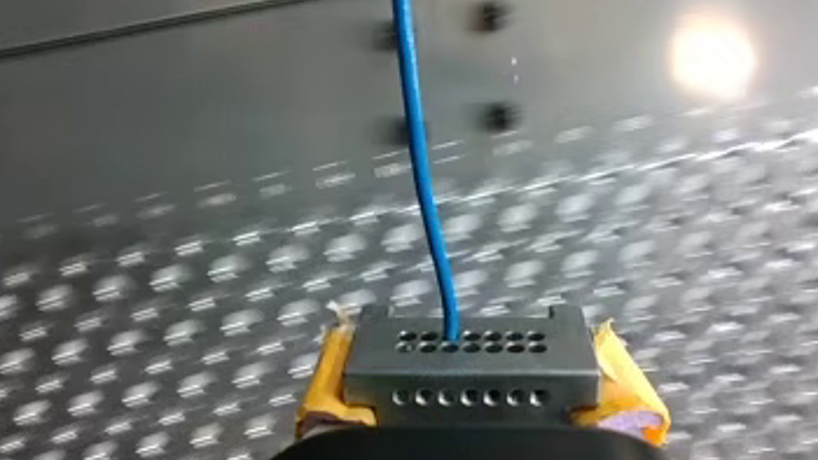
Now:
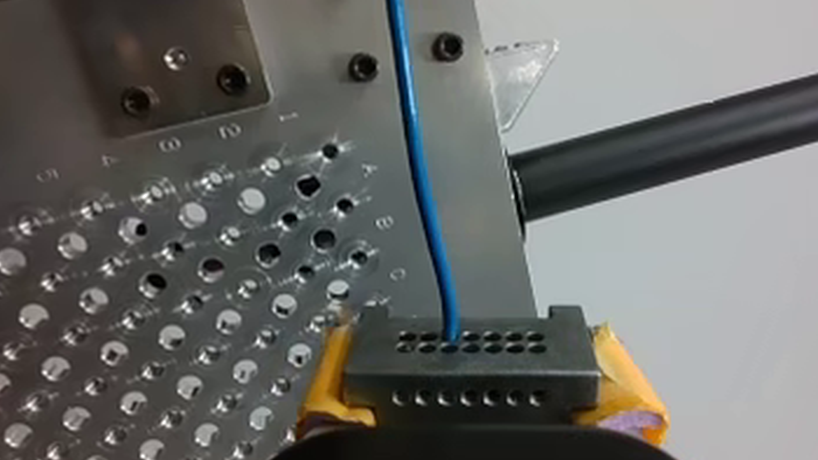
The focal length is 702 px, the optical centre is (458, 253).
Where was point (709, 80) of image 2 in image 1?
out of view
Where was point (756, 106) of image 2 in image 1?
out of view
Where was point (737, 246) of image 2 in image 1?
out of view
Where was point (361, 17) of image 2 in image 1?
out of view
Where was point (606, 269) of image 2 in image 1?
out of view
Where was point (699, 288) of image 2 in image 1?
out of view
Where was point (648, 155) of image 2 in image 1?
out of view
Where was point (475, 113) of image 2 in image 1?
out of view
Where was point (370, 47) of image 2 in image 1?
out of view
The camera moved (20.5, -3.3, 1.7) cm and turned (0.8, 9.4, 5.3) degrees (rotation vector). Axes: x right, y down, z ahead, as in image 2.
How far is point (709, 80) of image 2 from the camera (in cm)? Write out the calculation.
Match in image 1: out of view, so can't triangulate
Depth by eye ≈ 30.8 cm
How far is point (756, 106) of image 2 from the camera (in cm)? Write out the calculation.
Match in image 1: out of view, so can't triangulate
Depth by eye ≈ 31.0 cm
